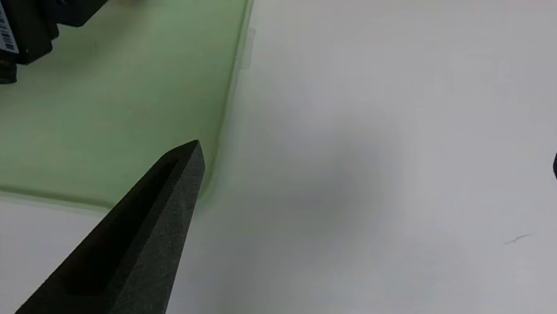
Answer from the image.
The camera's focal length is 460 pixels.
Q1. The spot at pixel <280, 6> — depth? Round it. Reply in plain English.
A1. 13 inches.

Q2. Depth ordering question: the spot at pixel <331, 38> in front of the spot at pixel <467, 237> relative to the camera? Answer yes or no.
A2. No

Q3. Report the point-to-point distance between the spot at pixel <467, 237> and the spot at pixel <331, 38>. Round it. Reply in plain English.
A3. That's roughly 6 inches.

Q4. i need the depth for the spot at pixel <35, 241>
Round it. Reply in plain English.
A4. I'd estimate 12 inches.

Q5. What distance is there between the spot at pixel <196, 236> and the spot at pixel <280, 6>? Round it. Reply in plain English.
A5. 7 inches

Q6. What distance separates the spot at pixel <384, 39> from the camera? Round it. Reply in plain English.
A6. Depth: 13 inches.

Q7. Along the viewing direction, how far away is the spot at pixel <196, 236>? Round it. Reply in plain English.
A7. 12 inches.

Q8. Tell me how far it is between the spot at pixel <384, 39> and the spot at pixel <35, 241>. Round it. Reply in plain English.
A8. Straight line: 10 inches.

